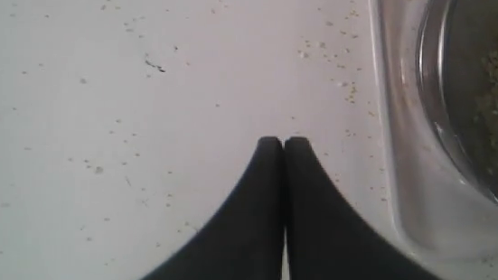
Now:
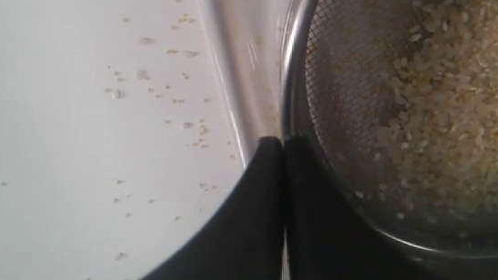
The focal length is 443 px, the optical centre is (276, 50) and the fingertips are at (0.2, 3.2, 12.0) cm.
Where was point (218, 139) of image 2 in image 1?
[362, 98]
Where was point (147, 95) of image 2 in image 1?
[322, 59]
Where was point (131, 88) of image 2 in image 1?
[313, 53]
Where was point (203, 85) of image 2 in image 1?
[358, 58]
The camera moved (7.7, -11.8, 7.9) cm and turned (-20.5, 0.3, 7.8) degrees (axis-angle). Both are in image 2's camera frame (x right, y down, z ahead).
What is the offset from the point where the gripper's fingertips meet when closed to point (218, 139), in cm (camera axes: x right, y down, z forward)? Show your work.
Same point in image 1: (362, 98)
Lens distortion: small
Corrected for the turn = (362, 98) rotated by (20.5, -0.3, -7.8) degrees = (357, -75)
Shift in y = -75 − 139 = -214 px
Pixels from centre = -75 − 50 = -125 px
Depth = (focal length × move down − pixels from centre × move ahead) ÷ shift = (443 × (-11.8) − (-125) × 7.9) ÷ (-214) = (-5227.4 − (-987.5)) ÷ (-214) = -4239.9 ÷ (-214) = 19.8 cm
Right of the camera = (x − centre x) × depth ÷ focal length = (218 − 276) × 19.8 ÷ 443 = -2.6 cm
Down from the camera = (y − centre y) × depth ÷ focal length = (139 − 50) × 19.8 ÷ 443 = 4.0 cm
From the fingertips = (right, down, depth) − fingertips = (-2.6, 4.0, 19.8) − (0.2, 3.2, 12.0) = (-2.8, 0.8, 7.8) cm
Is that point where the fingertips would close? no
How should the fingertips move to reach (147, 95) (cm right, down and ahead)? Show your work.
Same point in image 1: (322, 59)
Lens distortion: small
Corrected for the turn = (322, 59) rotated by (20.5, -0.3, -7.8) degrees = (312, -112)
Shift in y = -112 − 95 = -207 px
Pixels from centre = -112 − 50 = -162 px
Depth = (focal length × move down − pixels from centre × move ahead) ÷ shift = (443 × (-11.8) − (-162) × 7.9) ÷ (-207) = (-5227.4 − (-1279.8)) ÷ (-207) = -3947.6 ÷ (-207) = 19.1 cm
Right of the camera = (x − centre x) × depth ÷ focal length = (147 − 276) × 19.1 ÷ 443 = -5.6 cm
Down from the camera = (y − centre y) × depth ÷ focal length = (95 − 50) × 19.1 ÷ 443 = 1.9 cm
From the fingertips = (right, down, depth) − fingertips = (-5.6, 1.9, 19.1) − (0.2, 3.2, 12.0) = (-5.8, -1.3, 7.1) cm
Is that point where the fingertips would close? no
